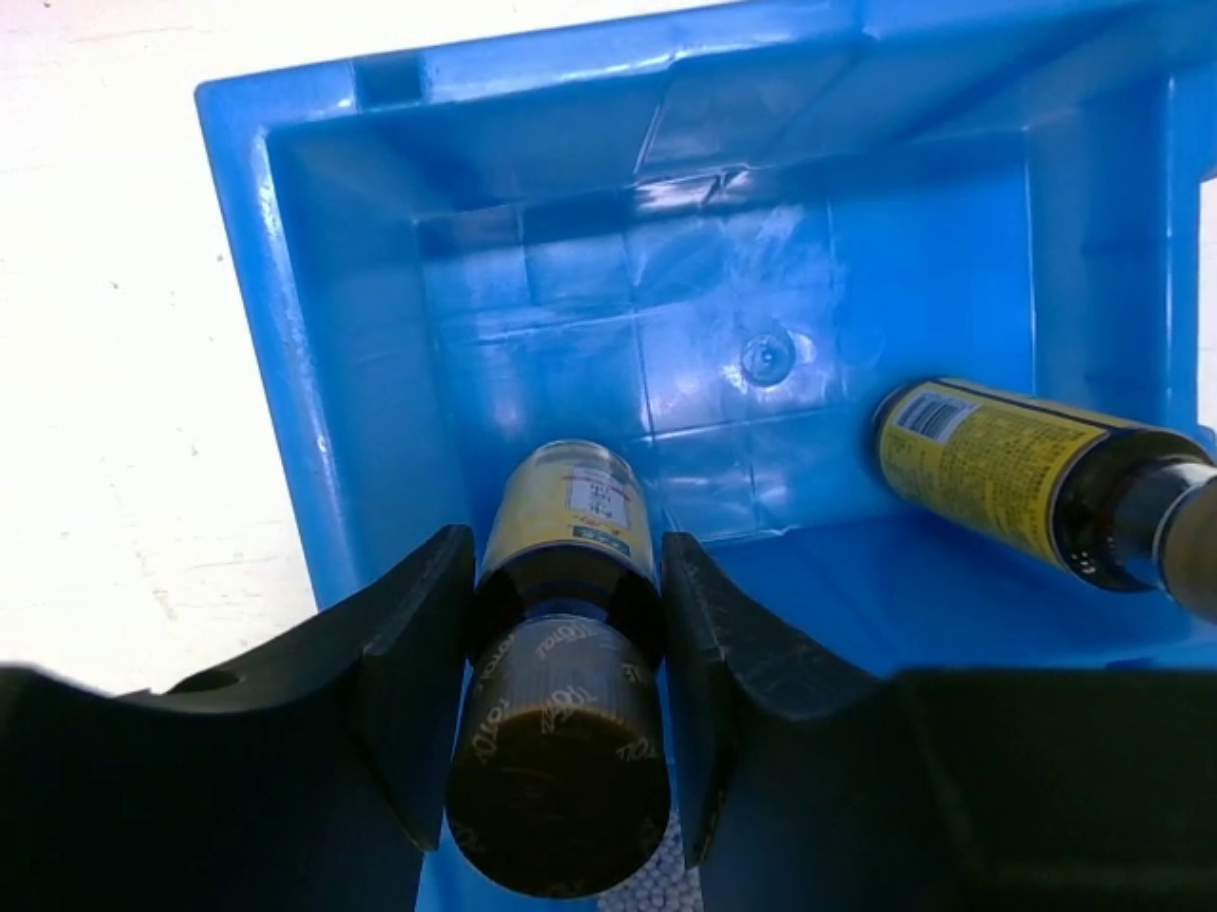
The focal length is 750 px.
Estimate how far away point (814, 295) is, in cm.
25.2
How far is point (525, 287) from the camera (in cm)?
25.0
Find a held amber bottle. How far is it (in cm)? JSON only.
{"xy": [556, 760], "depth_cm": 9.8}
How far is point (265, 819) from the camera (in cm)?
6.0
